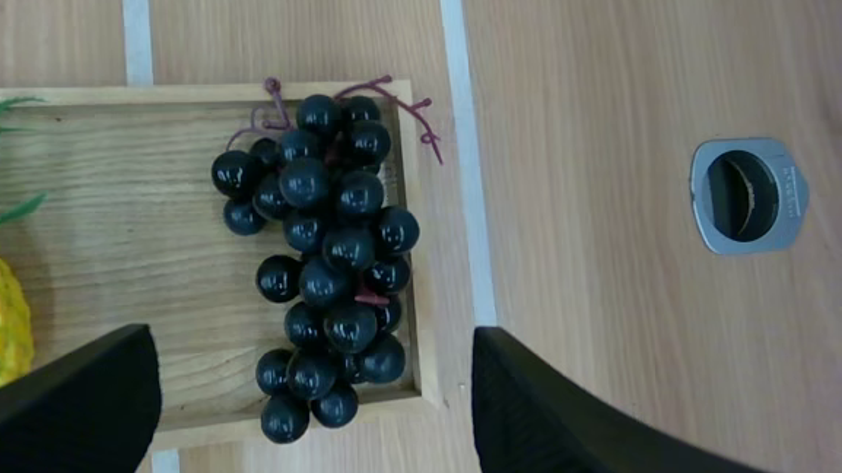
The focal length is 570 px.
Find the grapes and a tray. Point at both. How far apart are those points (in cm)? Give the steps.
Grapes: pixel (324, 263), depth ≈ 23.1 cm
Tray: pixel (129, 206), depth ≈ 26.5 cm
Difference across the image ≈ 9.8 cm
Depth difference = 26.5 − 23.1 = 3.4 cm
Distance = √(difference across the image² + depth difference²) = √(9.8² + 3.4²) = 10.4 cm
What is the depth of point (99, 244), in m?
0.261
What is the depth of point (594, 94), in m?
0.328
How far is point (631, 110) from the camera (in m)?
0.332
